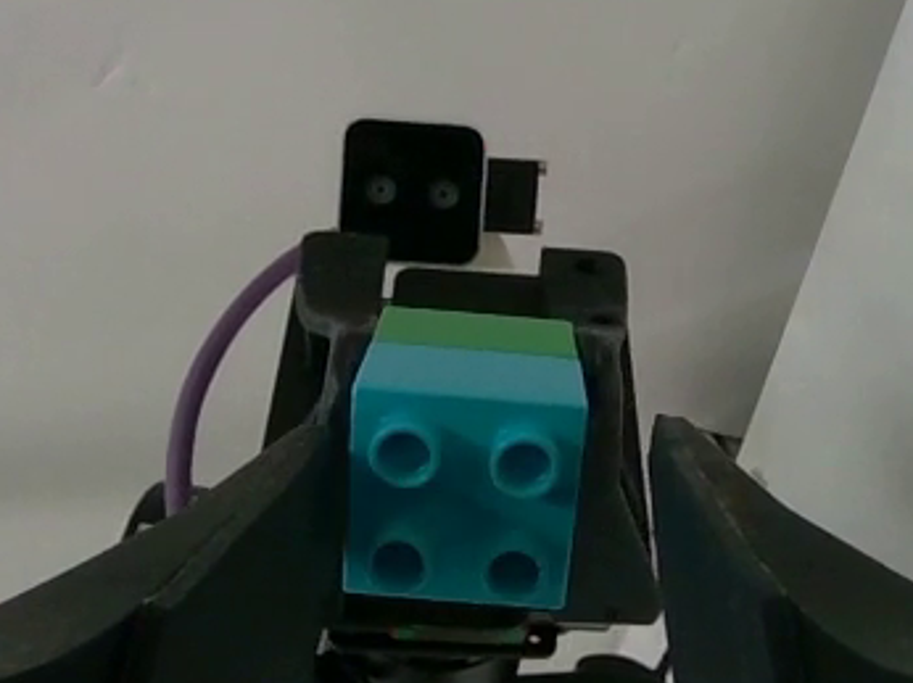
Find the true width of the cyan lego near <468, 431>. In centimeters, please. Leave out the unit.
3.1
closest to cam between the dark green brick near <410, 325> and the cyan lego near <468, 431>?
cyan lego
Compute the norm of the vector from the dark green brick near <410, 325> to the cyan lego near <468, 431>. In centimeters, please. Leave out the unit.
3.3
